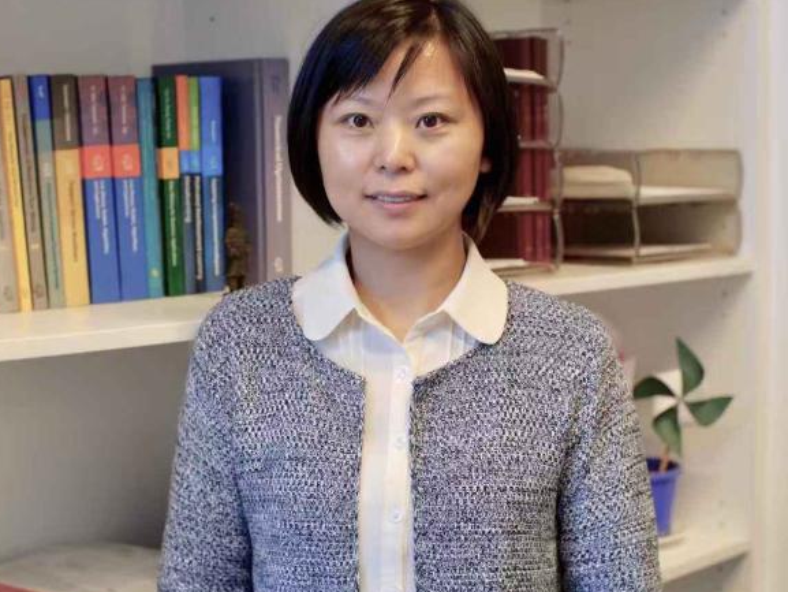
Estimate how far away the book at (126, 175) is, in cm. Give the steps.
Opposite edges: (120, 76), (134, 299)
True size ≈ 19.6 cm
Size in pixels = √((134 − 120)² + (299 − 76)²) = 223 px
Focal length ≈ 1540 px
Distance from the camera = focal length × true size ÷ size in pixels = 1540 × 19.6 ÷ 223 = 135.4 cm
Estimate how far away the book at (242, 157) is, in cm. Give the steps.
Opposite edges: (220, 59), (233, 286)
True size ≈ 20.7 cm
Size in pixels = √((233 − 220)² + (286 − 59)²) = 227 px
Distance from the camera = focal length × true size ÷ size in pixels = 1540 × 20.7 ÷ 227 = 140.4 cm
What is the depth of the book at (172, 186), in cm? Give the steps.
Opposite edges: (164, 76), (176, 295)
True size ≈ 19.5 cm
Size in pixels = √((176 − 164)² + (295 − 76)²) = 219 px
Distance from the camera = focal length × true size ÷ size in pixels = 1540 × 19.5 ÷ 219 = 137.1 cm
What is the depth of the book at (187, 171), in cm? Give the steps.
Opposite edges: (186, 74), (194, 293)
True size ≈ 19.7 cm
Size in pixels = √((194 − 186)² + (293 − 74)²) = 219 px
Distance from the camera = focal length × true size ÷ size in pixels = 1540 × 19.7 ÷ 219 = 138.5 cm
